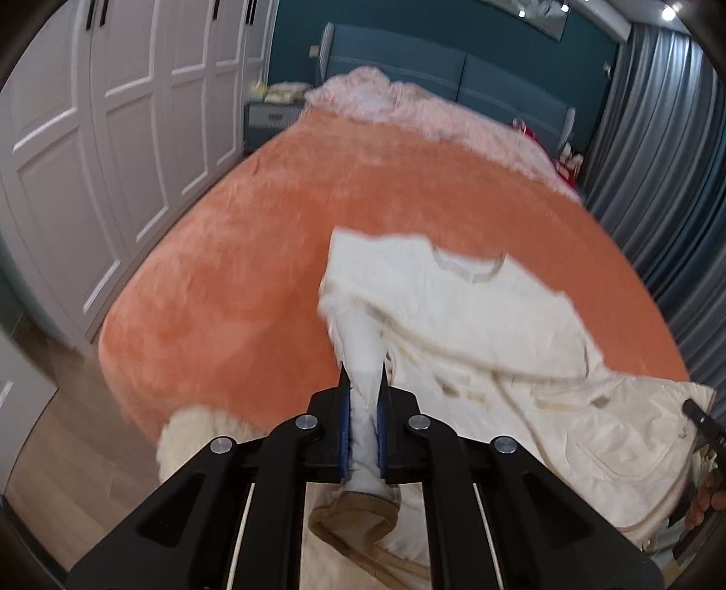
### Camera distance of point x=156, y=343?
11.6 inches

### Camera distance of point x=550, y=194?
47.3 inches

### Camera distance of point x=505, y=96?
55.6 inches

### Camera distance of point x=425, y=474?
2.5 inches

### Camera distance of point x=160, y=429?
9.1 inches

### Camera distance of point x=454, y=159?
43.3 inches

